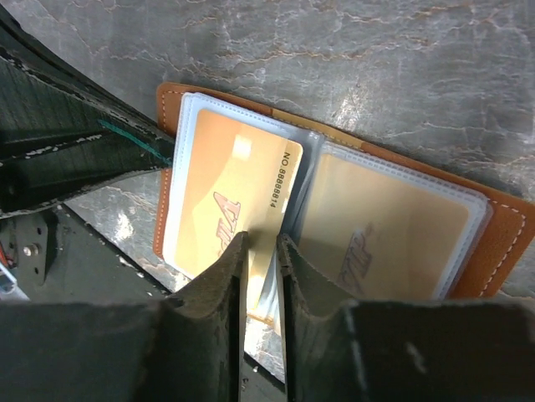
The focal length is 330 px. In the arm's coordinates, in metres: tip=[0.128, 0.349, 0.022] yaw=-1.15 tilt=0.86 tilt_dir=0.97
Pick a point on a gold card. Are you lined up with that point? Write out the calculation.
Gold card: pixel (242, 172)
Spot straight below the gripper: (261, 240)
Gap right in the picture ≈ -0.005 m
Gap up in the picture ≈ 0.032 m
Picture right, in the arm's axes = (cos(yaw), sin(yaw)) = (cos(-1.15), sin(-1.15)) = (0.408, -0.913)
Picture up, in the arm's axes = (-sin(yaw), cos(yaw)) = (0.913, 0.408)
Move = gap right × picture right + gap up × picture up = -0.005 × (0.408, -0.913) + 0.032 × (0.913, 0.408) = (0.027, 0.018) m
Target = tip + move = (0.128, 0.349) + (0.027, 0.018) = (0.155, 0.367) m
Distance to move = √(0.027² + 0.018²) = 0.032 m
Lined up (within 0.02 m)? 0.032 ≥ 0.02, so no
